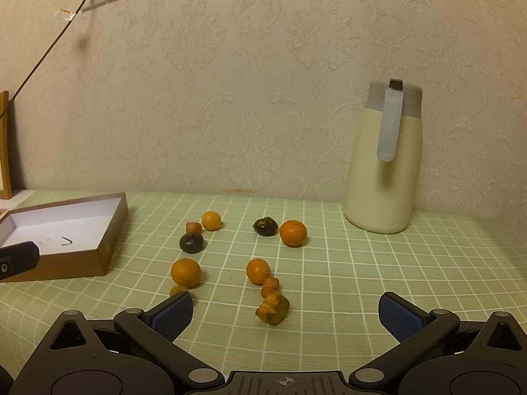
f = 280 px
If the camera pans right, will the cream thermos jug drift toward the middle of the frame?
Yes
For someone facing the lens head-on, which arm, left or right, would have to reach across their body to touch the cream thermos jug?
Right
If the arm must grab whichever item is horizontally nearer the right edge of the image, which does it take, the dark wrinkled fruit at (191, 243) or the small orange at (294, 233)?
The small orange
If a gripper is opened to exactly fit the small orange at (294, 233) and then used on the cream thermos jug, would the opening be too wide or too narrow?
Too narrow
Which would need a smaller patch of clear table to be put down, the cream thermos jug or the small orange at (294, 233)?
The small orange
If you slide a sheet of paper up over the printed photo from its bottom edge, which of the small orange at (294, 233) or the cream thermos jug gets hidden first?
The small orange
